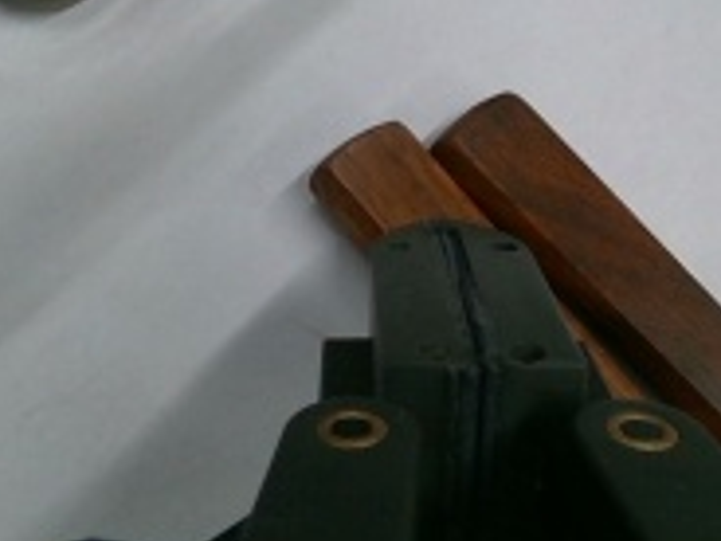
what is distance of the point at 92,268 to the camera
11.7 cm
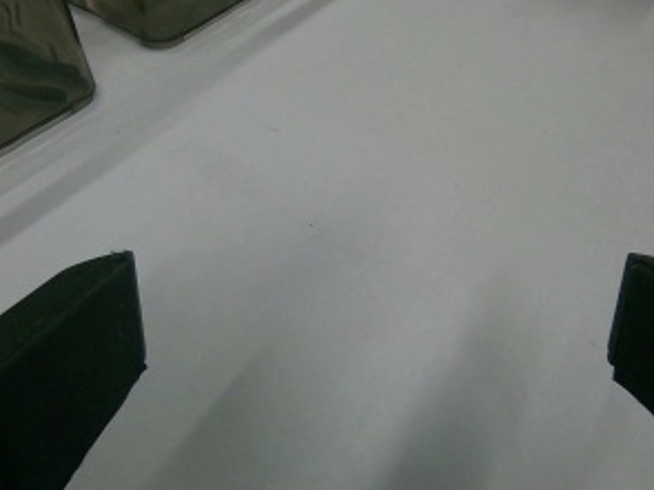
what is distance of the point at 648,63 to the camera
22.5 cm
